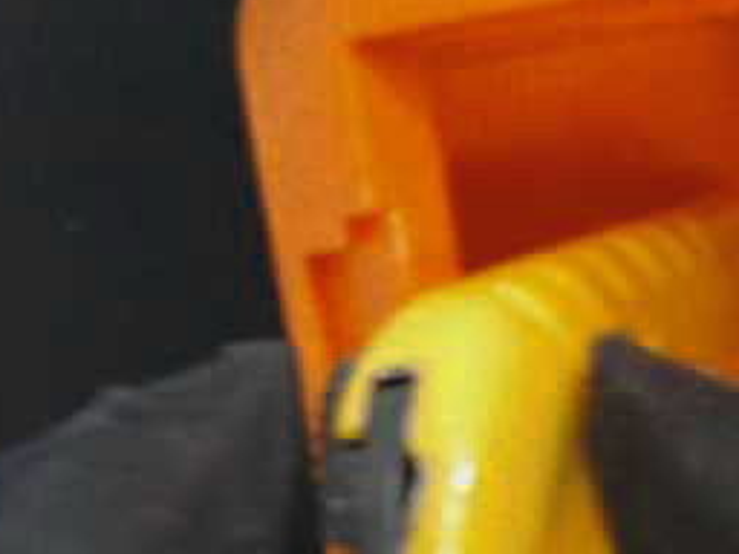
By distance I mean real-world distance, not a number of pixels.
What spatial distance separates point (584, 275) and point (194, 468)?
0.253ft

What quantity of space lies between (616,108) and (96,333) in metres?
0.117

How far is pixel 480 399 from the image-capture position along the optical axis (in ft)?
0.504

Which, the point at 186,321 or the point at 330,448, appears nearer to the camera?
the point at 330,448

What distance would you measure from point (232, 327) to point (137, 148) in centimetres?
3.9

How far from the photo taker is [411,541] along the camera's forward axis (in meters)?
0.148

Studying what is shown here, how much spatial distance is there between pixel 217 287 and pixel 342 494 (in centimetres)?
19.9

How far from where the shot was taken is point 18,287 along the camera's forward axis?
1.043ft

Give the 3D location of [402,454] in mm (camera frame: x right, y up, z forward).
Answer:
(3, -14, 150)

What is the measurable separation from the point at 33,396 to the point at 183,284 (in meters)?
0.037

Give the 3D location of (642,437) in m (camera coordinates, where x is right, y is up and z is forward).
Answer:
(0.019, -0.011, 0.127)

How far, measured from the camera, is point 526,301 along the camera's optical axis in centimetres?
16.7

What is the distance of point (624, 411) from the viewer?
132mm

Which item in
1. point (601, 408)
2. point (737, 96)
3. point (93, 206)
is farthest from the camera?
point (93, 206)

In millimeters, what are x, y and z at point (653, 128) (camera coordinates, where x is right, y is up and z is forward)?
(39, 20, 256)

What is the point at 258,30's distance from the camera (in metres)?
0.173

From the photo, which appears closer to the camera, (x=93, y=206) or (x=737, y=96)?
(x=737, y=96)

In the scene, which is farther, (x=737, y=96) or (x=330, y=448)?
(x=737, y=96)

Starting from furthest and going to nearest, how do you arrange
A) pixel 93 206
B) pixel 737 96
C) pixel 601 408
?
pixel 93 206 > pixel 737 96 > pixel 601 408

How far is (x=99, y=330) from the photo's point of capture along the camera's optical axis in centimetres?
32.9

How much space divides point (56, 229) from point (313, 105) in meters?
0.159

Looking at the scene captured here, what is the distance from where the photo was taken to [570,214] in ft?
0.802

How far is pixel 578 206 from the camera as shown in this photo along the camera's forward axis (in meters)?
0.246
